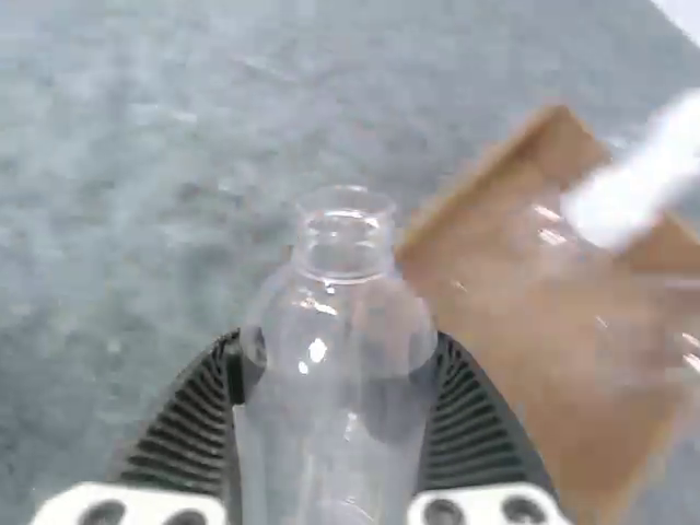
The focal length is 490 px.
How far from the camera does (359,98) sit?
0.318 meters

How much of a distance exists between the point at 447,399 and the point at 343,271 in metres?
0.042

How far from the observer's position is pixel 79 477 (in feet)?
0.747

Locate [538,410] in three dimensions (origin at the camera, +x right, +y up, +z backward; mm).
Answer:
(107, -87, -294)

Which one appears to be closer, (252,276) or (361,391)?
(361,391)

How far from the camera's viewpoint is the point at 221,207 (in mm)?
279

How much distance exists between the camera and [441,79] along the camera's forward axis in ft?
1.110

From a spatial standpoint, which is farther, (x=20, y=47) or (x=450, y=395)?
(x=20, y=47)

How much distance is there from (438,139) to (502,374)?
0.506 ft

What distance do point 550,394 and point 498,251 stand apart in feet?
0.308

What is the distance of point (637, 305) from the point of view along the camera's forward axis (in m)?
0.328

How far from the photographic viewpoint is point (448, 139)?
0.324 metres

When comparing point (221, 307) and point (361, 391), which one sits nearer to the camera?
point (361, 391)

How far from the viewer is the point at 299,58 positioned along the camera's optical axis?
0.317 meters

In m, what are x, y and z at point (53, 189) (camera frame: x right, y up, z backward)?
(-0.165, 0.040, -0.267)

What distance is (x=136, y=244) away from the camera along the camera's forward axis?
0.266 m

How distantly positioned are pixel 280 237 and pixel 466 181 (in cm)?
12.5

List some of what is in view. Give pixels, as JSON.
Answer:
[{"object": "clear bottle", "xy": [337, 328]}]
